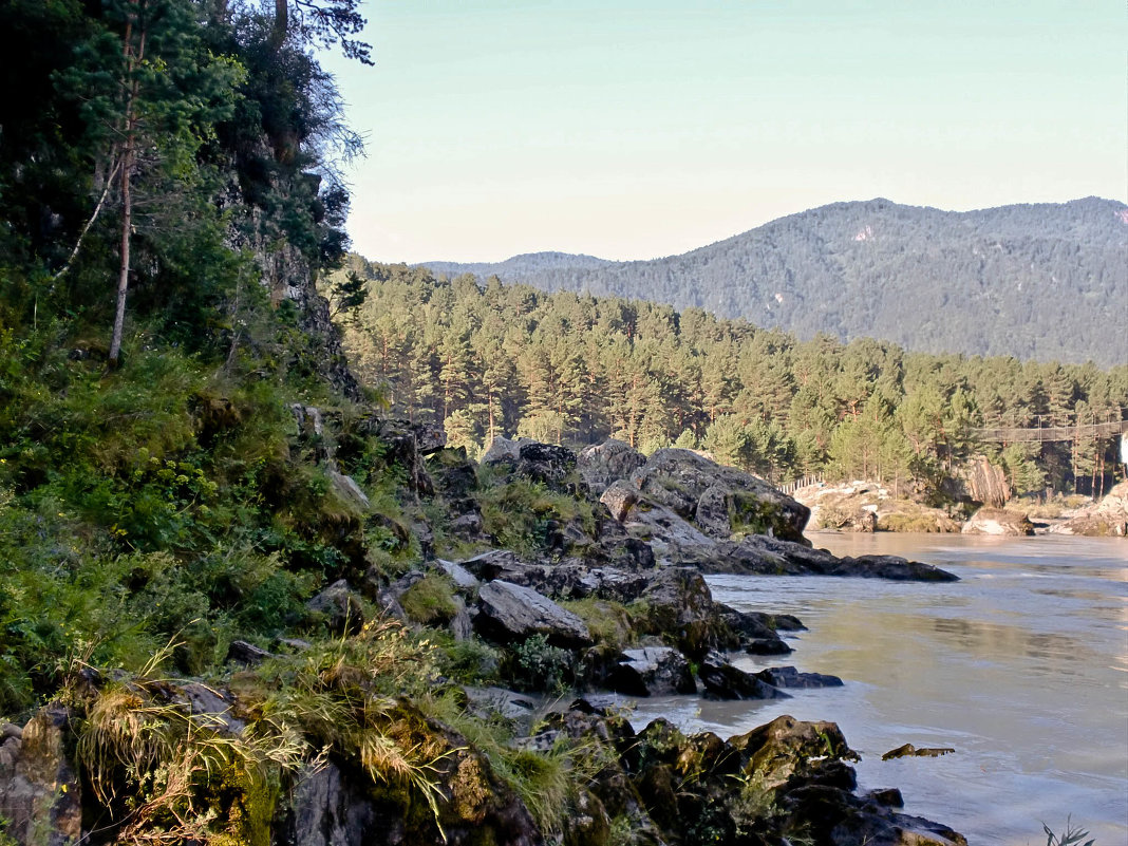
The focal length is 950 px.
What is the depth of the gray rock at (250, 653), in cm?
700.4
